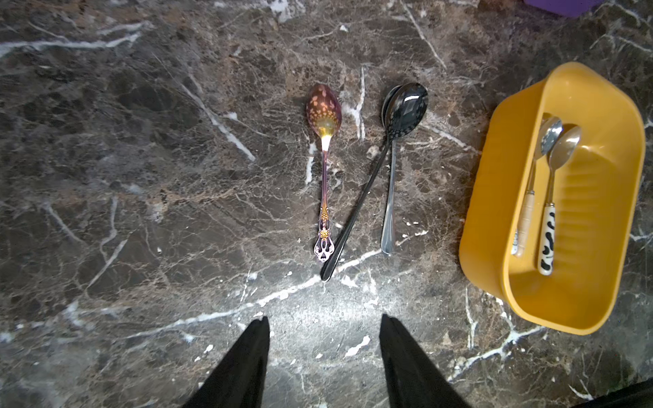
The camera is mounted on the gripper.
> Figure out the distance from the fingertips to the storage box seen at <484, 218>.
The gap is 8.9 inches.
